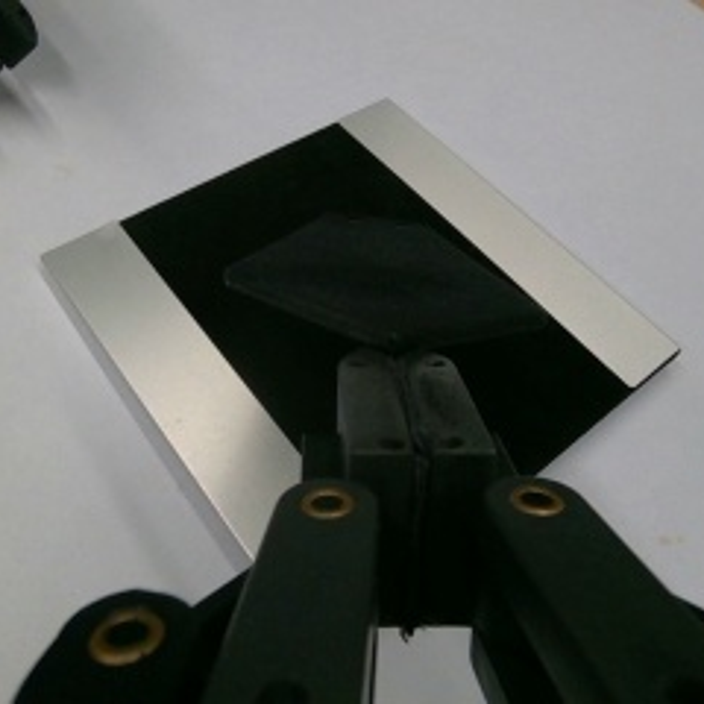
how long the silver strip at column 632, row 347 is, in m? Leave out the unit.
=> 0.155
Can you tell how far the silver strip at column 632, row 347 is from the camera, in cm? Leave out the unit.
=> 22.4
